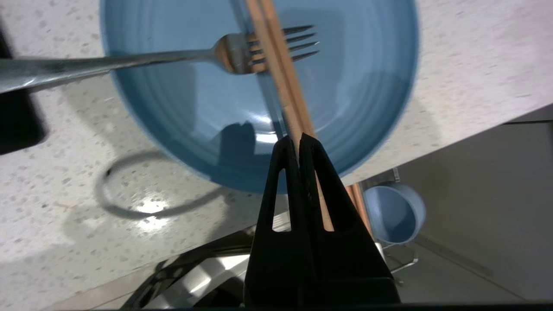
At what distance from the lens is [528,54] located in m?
0.25

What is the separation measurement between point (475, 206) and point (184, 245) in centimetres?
51.5

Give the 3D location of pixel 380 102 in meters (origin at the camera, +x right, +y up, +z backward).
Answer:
(0.075, 0.041, -0.197)

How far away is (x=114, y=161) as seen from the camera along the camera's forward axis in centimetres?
18.5

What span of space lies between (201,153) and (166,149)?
23 mm

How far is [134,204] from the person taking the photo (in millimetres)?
189

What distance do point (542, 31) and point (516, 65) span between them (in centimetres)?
4.3

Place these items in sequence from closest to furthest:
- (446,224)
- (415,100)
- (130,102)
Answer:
1. (130,102)
2. (415,100)
3. (446,224)

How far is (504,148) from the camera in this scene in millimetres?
398

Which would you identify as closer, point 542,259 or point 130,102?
point 130,102

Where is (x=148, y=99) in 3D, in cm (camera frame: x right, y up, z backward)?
(-8.0, 3.8, -17.5)

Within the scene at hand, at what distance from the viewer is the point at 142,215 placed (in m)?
0.19

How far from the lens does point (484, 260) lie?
1.709 feet

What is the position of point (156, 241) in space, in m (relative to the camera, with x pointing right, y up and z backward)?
(-0.083, -0.057, -0.193)

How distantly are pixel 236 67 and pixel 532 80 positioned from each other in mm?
274

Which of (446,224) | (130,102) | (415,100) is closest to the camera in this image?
(130,102)

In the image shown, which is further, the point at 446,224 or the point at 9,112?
the point at 446,224

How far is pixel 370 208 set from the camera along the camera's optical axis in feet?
1.78

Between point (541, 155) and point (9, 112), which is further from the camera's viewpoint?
point (541, 155)

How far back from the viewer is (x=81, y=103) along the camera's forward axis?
0.588 ft

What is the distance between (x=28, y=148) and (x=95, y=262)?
85 millimetres

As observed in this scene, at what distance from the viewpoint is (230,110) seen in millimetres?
192
